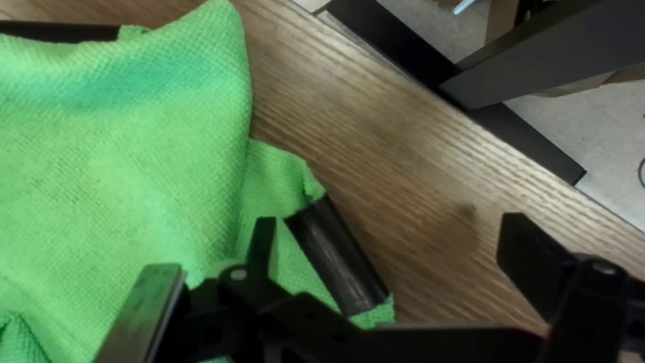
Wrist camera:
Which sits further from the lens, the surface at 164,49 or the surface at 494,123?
the surface at 494,123
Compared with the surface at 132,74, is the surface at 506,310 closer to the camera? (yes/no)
no
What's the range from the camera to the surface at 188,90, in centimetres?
14.9 centimetres
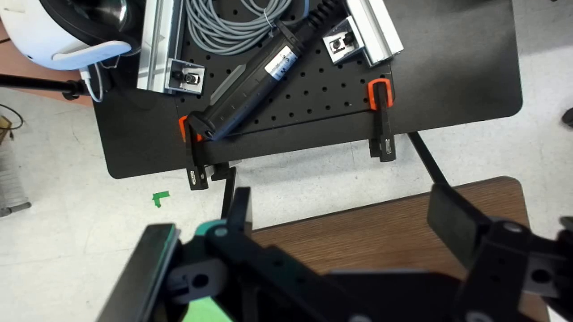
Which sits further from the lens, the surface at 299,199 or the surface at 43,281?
the surface at 43,281
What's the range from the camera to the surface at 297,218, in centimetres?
135.1 centimetres
